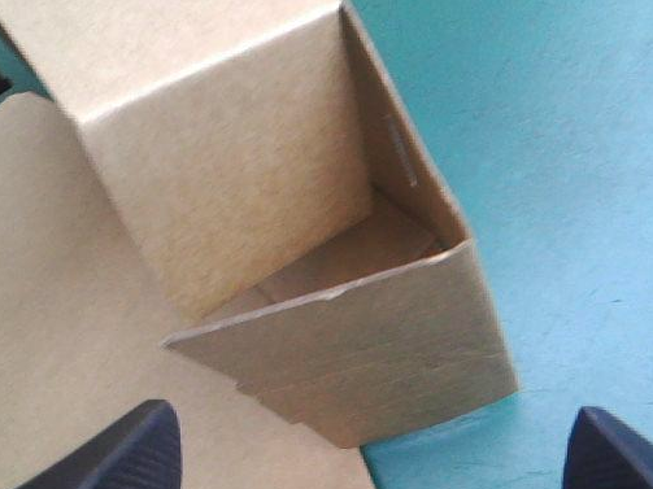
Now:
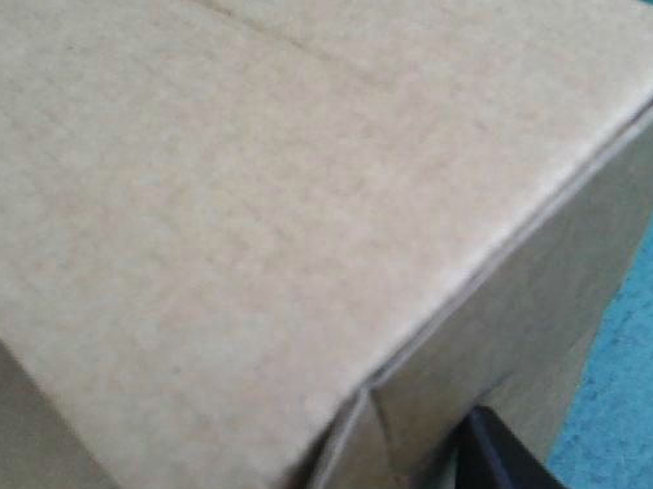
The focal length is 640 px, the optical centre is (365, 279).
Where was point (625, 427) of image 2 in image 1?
[474, 82]
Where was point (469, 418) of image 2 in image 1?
on the gripper
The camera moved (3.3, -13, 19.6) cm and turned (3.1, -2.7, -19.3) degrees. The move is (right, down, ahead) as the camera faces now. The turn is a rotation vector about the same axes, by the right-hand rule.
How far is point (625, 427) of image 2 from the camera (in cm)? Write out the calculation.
Match in image 1: (474, 82)
Lens distortion: small
Corrected for the turn = (474, 82) rotated by (-3.1, 2.7, 19.3) degrees = (556, 168)
Shift in y = 168 - 427 = -259 px
Pixels from centre = 168 - 279 = -111 px
Depth = (focal length * move down - pixels from centre * move ahead) / shift = (640 * (-13) - (-111) * 19.6) / (-259) = (-8320 - (-2175.6)) / (-259) = -6144.4 / (-259) = 23.7 cm
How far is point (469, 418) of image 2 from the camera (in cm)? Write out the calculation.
Match in image 1: it moves with the camera, so can't triangulate
Estimated depth ≈ 11.1 cm
